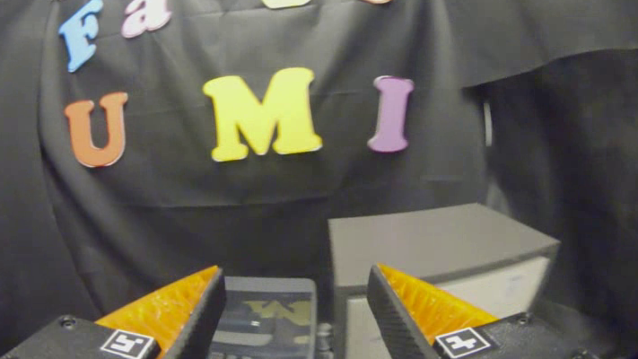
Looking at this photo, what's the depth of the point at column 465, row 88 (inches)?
35.8 inches
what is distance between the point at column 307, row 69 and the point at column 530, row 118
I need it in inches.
29.3 inches
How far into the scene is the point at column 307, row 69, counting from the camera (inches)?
34.7 inches
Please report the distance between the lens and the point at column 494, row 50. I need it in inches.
26.9 inches
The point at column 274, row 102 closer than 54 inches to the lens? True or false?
True
